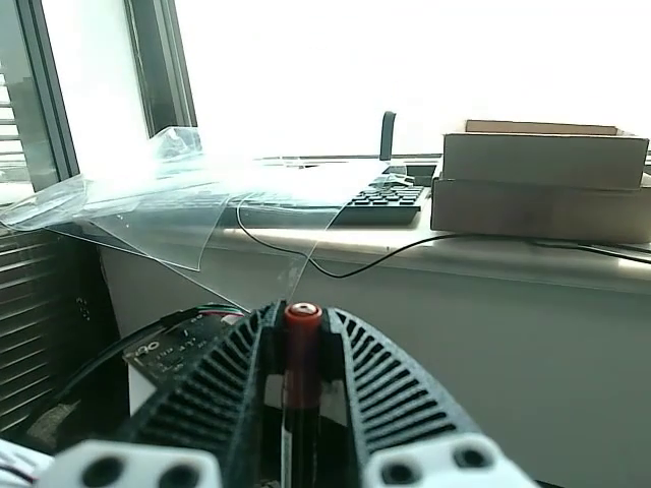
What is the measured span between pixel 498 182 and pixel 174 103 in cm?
58.5

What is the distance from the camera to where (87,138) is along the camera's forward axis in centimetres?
71.5

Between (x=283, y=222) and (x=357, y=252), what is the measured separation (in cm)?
9.2

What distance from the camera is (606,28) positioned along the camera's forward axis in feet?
1.861

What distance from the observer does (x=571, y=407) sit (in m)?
0.429

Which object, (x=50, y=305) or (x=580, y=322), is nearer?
(x=580, y=322)

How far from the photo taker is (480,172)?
15.33 inches

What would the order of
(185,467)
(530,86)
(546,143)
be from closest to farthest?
1. (185,467)
2. (546,143)
3. (530,86)

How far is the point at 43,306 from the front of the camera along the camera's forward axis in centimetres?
65.9

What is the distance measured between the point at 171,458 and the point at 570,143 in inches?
14.64

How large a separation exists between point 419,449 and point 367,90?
0.671 meters

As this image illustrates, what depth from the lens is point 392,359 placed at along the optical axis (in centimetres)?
10.4

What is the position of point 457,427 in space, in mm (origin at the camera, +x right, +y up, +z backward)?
(25, -34, -83)

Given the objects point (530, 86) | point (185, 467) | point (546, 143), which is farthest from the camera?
point (530, 86)

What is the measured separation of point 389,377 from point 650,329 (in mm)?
383

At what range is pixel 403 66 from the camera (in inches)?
26.26

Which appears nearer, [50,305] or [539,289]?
[539,289]

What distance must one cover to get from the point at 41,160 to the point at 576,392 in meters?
0.747

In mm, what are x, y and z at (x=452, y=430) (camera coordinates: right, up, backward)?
(24, -35, -83)

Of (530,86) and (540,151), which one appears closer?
(540,151)

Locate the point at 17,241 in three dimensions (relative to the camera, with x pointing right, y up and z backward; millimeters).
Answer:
(-406, -6, -622)

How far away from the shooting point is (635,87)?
1.892ft

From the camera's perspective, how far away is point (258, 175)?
0.598m
